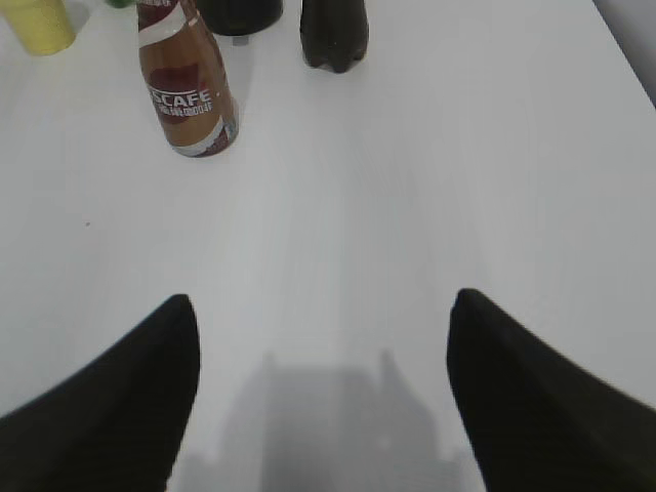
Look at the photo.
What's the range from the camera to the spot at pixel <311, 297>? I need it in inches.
~11.5 in.

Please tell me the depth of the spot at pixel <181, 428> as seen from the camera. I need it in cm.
~10.9 cm.

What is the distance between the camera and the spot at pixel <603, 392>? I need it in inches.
~3.0 in.

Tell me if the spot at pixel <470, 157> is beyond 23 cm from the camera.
Yes.

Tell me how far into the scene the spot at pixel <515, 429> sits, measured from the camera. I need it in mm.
~86 mm.

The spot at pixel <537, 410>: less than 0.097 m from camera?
Yes.

